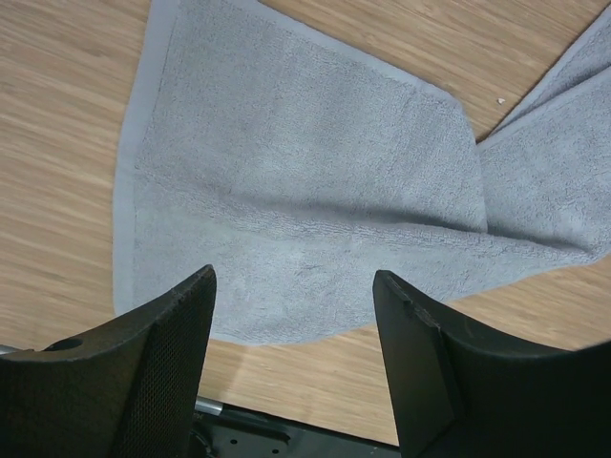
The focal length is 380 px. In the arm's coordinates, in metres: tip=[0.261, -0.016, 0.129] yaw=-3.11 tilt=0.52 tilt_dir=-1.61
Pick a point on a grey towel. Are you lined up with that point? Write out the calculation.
Grey towel: at (287, 159)
Going straight down, the gripper lands at: (292, 197)
Offset right in the image ≈ -0.003 m
Offset up in the image ≈ 0.026 m
Image right, in the arm's axes = (cos(yaw), sin(yaw)) = (cos(-3.11), sin(-3.11)) = (-1.000, -0.032)
Image up, in the arm's axes = (-sin(yaw), cos(yaw)) = (0.032, -1.000)
Move = offset right * image right + offset up * image up = -0.003 * (-1.000, -0.032) + 0.026 * (0.032, -1.000) = (0.004, -0.026) m
Goal = tip + move = (0.261, -0.016) + (0.004, -0.026) = (0.265, -0.042) m
Length of the move = sqrt(0.004^2 + (-0.026)^2) = 0.026 m
Lined up (within 0.02 m)? 0.026 >= 0.02, so no
